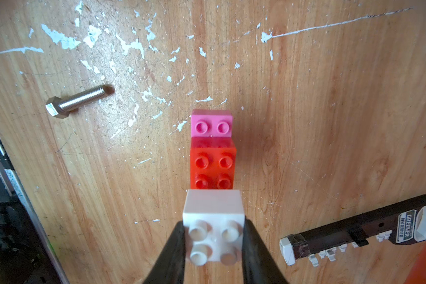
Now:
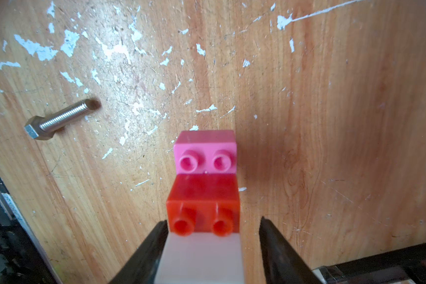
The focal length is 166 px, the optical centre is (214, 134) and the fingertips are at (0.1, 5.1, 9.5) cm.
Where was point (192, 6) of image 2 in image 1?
[198, 18]
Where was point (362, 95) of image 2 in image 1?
[319, 96]
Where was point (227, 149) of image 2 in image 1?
[226, 119]
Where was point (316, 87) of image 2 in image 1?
[288, 88]
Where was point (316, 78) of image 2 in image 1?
[287, 81]
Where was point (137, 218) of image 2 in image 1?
[137, 193]
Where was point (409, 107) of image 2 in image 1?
[351, 107]
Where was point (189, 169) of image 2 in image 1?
[201, 132]
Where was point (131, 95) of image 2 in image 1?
[142, 84]
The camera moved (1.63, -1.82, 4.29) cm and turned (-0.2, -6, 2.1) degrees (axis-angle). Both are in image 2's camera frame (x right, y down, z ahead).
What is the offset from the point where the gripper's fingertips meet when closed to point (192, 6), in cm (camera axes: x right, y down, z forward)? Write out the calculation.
Same point in image 1: (198, 18)
Lens distortion: small
Without the rotation = (198, 18) rotated by (0.2, 6, -2.1) degrees = (211, 18)
Disparity in x = 211 - 192 = 19 px
Pixels from centre = 211 - 214 = -3 px
Depth = (focal length * move right - pixels from centre * move ahead) / disparity = (166 * 1.63 - (-3) * 4.29) / 19 = (270.58 - (-12.87)) / 19 = 283.45 / 19 = 14.9 cm
Right of the camera ~ -1.9 cm
Down from the camera ~ -10.7 cm
Offset = (right, down, depth) - fingertips = (-1.9, -10.7, 14.9) - (0.1, 5.1, 9.5) = (-2.0, -15.8, 5.4) cm
Between the fingers? no
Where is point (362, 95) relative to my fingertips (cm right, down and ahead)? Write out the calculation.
Same point in image 1: (319, 96)
Lens distortion: small
Without the rotation = (319, 96) rotated by (0.2, 6, -2.1) degrees = (344, 88)
Disparity in x = 344 - 362 = -18 px
Pixels from centre = 344 - 214 = 130 px
Depth = (focal length * move right - pixels from centre * move ahead) / disparity = (166 * 1.63 - 130 * 4.29) / (-18) = (270.58 - 557.7) / (-18) = -287.12 / (-18) = 16.0 cm
Right of the camera ~ 14.3 cm
Down from the camera ~ -3.5 cm
Offset = (right, down, depth) - fingertips = (14.3, -3.5, 16.0) - (0.1, 5.1, 9.5) = (14.2, -8.6, 6.5) cm
Between the fingers? no
